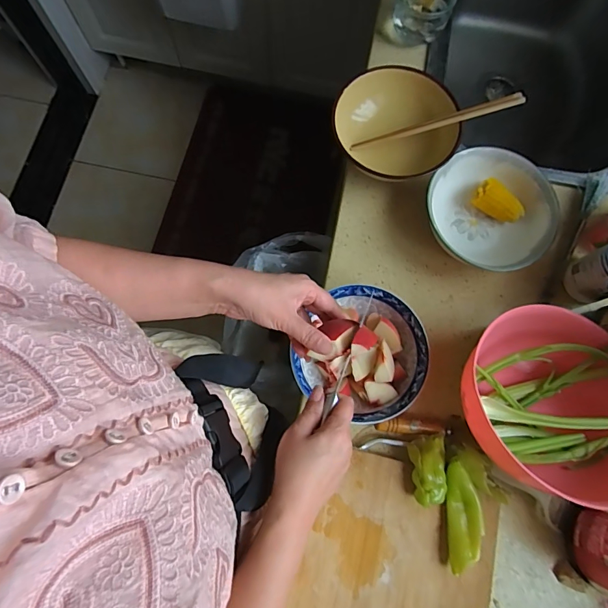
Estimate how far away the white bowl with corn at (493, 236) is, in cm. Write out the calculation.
Opposite edges: (427, 209), (560, 209)
Physical size ≈ 19.1 cm
Size in pixels = 560 - 427 = 133 px
Focal length ≈ 400 px
Distance from the camera = focal length × physical size / size in pixels = 400 × 19.1 / 133 = 57.4 cm
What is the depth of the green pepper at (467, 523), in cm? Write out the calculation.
Opposite edges: (454, 458), (459, 574)
Physical size ≈ 13.8 cm
Size in pixels = √((459 - 454)² + (574 - 458)²) = 116 px
Distance from the camera = focal length × physical size / size in pixels = 400 × 13.8 / 116 = 47.6 cm
